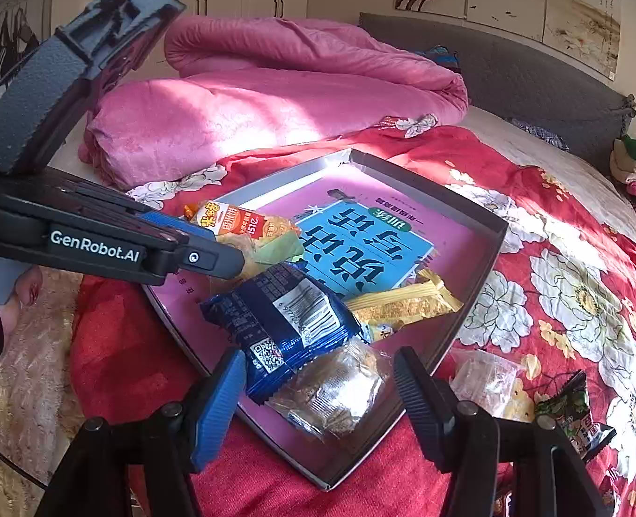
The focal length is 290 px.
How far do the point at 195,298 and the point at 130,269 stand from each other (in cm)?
12.5

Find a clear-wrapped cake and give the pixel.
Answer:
(334,395)

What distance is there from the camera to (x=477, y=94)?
4.868 feet

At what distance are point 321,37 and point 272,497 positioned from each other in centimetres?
89.2

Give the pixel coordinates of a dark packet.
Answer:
[573, 413]

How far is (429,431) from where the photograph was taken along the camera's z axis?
0.225ft

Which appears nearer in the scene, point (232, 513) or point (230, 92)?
point (232, 513)

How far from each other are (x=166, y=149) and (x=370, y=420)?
384 mm

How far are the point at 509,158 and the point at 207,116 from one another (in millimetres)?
717

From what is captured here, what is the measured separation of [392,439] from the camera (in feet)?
0.443

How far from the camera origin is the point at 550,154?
0.846 metres

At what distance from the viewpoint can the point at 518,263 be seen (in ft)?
0.849

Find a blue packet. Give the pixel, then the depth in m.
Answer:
(287,320), 0.126 m

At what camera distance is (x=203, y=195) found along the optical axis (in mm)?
335

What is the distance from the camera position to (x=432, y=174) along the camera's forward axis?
38.8 cm

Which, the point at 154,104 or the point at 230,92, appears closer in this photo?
the point at 154,104

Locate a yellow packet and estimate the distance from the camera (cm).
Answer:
(399,301), 16.8 cm

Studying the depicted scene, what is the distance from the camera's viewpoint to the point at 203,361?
16.4 centimetres

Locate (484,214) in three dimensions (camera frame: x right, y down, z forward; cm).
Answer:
(18.3, -5.1, 27.7)

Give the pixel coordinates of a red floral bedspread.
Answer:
(582, 286)

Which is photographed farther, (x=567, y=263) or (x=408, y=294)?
(x=567, y=263)

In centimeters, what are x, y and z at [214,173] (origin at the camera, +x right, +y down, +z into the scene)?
(-14.3, -11.9, 36.9)
